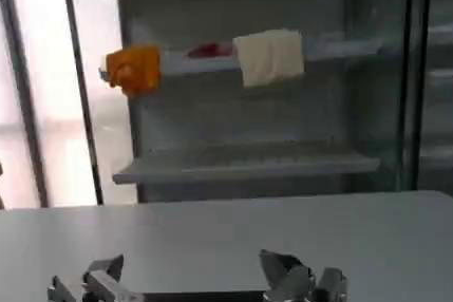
The cloth at (271,49): how wide?
[1] 40 centimetres
[2] 19 centimetres
[3] 9 centimetres
Answer:
[2] 19 centimetres
What's the camera's distance to the cloth at (271,49)?
[1] 305 centimetres
[2] 181 centimetres
[3] 107 centimetres
Answer:
[3] 107 centimetres
